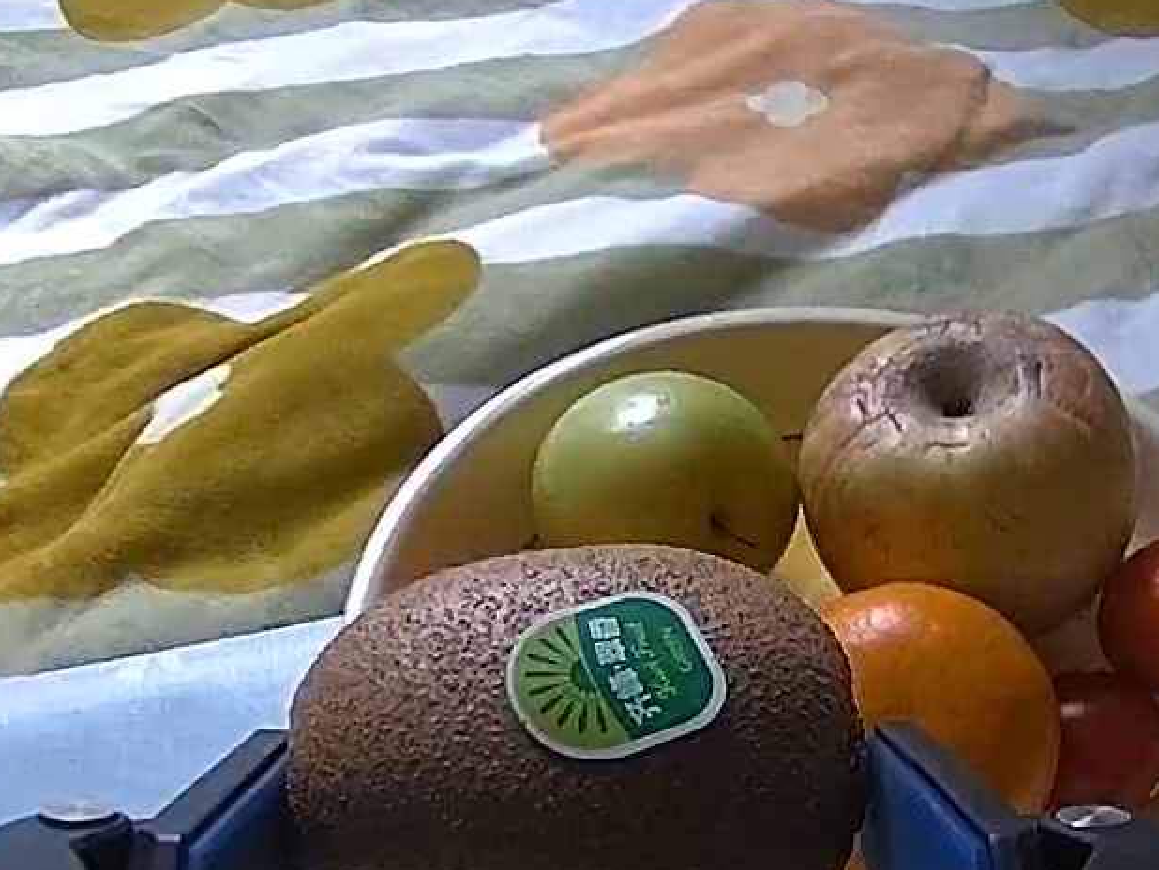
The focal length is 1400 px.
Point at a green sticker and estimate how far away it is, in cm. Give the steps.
Pixel: (614, 675)
Opposite edges: (515, 710), (707, 646)
Apparent size = sqrt((707 - 515)**2 + (710 - 646)**2) = 202 px
True size ~ 1.9 cm
Depth = focal length * true size / apparent size = 1400 * 1.9 / 202 = 13.2 cm
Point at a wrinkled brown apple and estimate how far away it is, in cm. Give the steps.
Pixel: (968, 454)
Opposite edges: (809, 421), (1135, 499)
Apparent size = sqrt((1135 - 809)**2 + (499 - 421)**2) = 335 px
True size ~ 6.9 cm
Depth = focal length * true size / apparent size = 1400 * 6.9 / 335 = 28.8 cm
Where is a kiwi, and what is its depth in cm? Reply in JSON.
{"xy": [531, 777], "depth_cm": 12.7}
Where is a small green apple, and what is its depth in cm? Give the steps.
Pixel: (666, 454)
Opposite edges: (537, 451), (796, 478)
Apparent size = sqrt((796 - 537)**2 + (478 - 451)**2) = 260 px
True size ~ 5.4 cm
Depth = focal length * true size / apparent size = 1400 * 5.4 / 260 = 29.1 cm
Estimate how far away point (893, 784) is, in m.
0.130
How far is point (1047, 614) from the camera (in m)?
0.265
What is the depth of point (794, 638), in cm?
13.9
